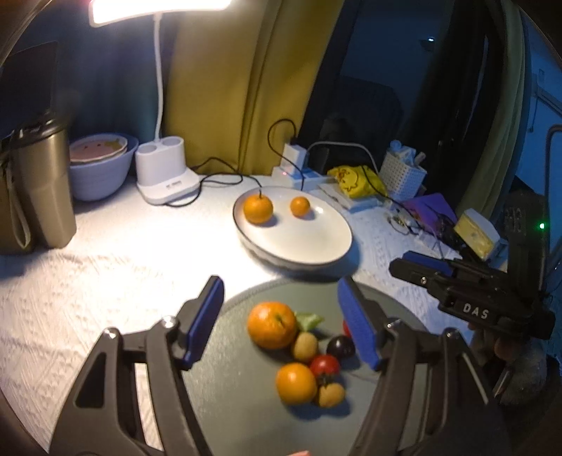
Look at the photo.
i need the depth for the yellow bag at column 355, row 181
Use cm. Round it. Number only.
42
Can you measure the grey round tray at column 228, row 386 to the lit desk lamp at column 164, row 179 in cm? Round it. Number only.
32
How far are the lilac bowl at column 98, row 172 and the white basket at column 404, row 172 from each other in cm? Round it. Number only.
62
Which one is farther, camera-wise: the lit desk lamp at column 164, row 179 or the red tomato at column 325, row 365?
lit desk lamp
